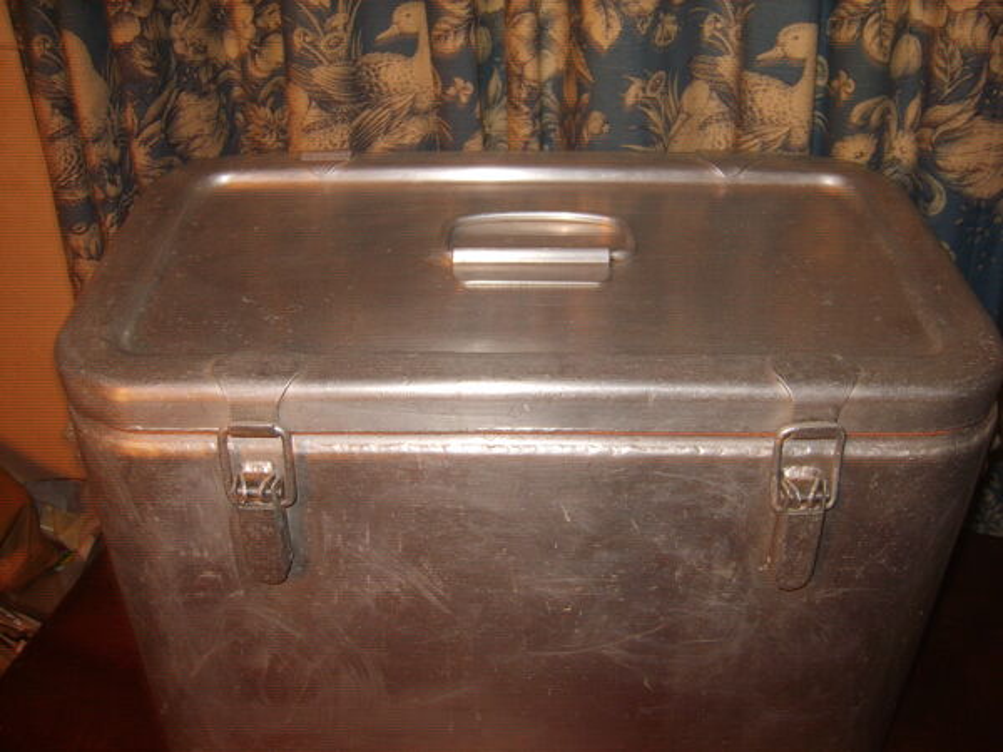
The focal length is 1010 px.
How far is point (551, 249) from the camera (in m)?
0.673
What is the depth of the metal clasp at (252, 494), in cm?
60.6
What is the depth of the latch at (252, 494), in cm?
60.6
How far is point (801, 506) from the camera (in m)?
0.596
